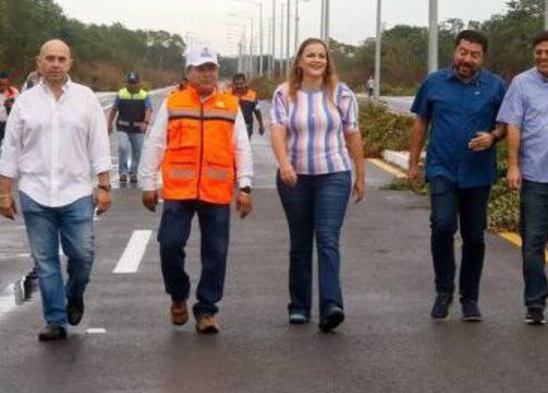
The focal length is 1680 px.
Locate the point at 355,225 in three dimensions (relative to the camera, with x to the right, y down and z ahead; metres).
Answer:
(0.82, 0.29, 16.76)

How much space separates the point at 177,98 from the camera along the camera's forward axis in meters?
9.50

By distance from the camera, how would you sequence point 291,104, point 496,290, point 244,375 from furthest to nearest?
point 496,290
point 291,104
point 244,375

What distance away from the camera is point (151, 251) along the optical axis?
47.2ft

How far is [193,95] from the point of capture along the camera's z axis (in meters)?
9.54

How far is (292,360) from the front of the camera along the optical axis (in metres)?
8.74

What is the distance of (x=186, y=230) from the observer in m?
9.65

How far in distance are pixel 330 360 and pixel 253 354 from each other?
1.46ft

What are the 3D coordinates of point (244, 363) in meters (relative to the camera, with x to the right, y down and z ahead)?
(-0.15, 0.86, 8.66)

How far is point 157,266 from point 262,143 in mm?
22908

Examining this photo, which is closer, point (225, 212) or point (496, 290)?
point (225, 212)

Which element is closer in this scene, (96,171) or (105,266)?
(96,171)

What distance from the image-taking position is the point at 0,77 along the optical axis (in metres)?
24.7

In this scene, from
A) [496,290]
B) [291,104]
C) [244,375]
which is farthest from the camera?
[496,290]

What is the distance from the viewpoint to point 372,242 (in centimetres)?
1508

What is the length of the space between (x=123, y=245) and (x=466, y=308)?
5.34 meters

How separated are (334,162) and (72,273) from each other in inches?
64.8

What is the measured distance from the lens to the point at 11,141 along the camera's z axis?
31.2ft

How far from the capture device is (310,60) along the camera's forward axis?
31.8 feet

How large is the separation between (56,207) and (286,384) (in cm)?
203

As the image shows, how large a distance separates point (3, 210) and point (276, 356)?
1.79 meters

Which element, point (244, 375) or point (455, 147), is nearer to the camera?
point (244, 375)

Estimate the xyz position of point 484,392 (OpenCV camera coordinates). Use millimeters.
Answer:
(988, 917, 7895)
